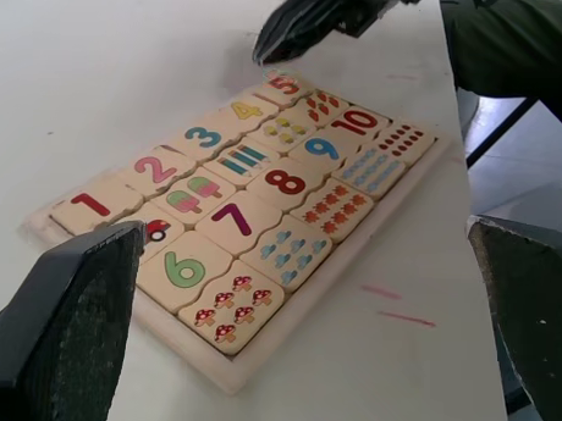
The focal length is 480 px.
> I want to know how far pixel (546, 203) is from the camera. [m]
about 0.453 m
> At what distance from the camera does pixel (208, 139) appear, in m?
about 0.274 m
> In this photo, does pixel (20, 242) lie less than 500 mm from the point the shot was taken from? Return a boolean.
true
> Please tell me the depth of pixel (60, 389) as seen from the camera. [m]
about 0.063 m
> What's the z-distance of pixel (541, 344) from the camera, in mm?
about 81 mm
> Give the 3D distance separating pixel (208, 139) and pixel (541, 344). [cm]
about 21.9 cm
